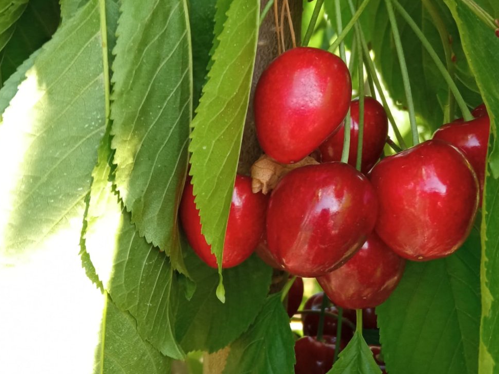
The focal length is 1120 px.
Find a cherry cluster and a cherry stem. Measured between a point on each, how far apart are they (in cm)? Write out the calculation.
Cherry cluster: pixel (346, 196), depth ≈ 23.4 cm
Cherry stem: pixel (339, 29), depth ≈ 25.1 cm
Gap in the image plane ≈ 3.7 cm
Depth gap = 25.1 - 23.4 = 1.7 cm
Total distance = √(gap in the image plane² + depth gap²) = √(3.7² + 1.7²) = 4.1 cm
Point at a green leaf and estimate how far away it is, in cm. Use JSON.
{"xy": [154, 97], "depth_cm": 23.8}
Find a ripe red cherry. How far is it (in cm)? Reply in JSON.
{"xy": [425, 200], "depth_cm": 23.5}
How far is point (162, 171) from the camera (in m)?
0.236
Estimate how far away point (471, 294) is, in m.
0.270
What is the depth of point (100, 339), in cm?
23.2
